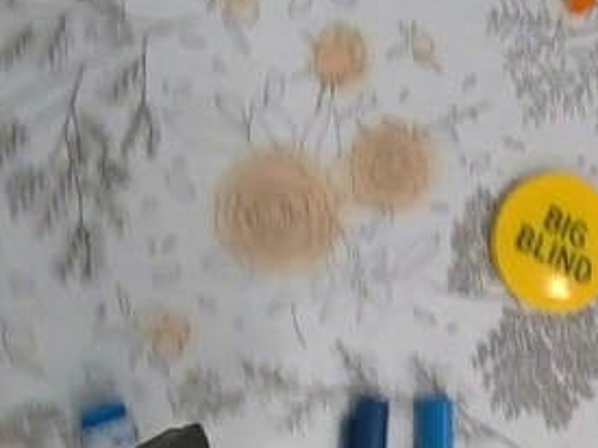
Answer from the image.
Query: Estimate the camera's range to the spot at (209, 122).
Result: From where the picture was taken, the spot at (209, 122) is about 0.31 m away.
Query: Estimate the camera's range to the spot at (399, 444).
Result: From where the picture was taken, the spot at (399, 444) is about 0.31 m away.
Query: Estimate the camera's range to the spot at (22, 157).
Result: From where the picture was taken, the spot at (22, 157) is about 0.29 m away.
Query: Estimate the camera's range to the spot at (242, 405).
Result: From where the picture was taken, the spot at (242, 405) is about 0.30 m away.
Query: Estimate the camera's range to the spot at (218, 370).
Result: From where the picture was taken, the spot at (218, 370) is about 0.30 m away.
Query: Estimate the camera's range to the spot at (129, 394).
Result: From where the picture was taken, the spot at (129, 394) is about 0.29 m away.
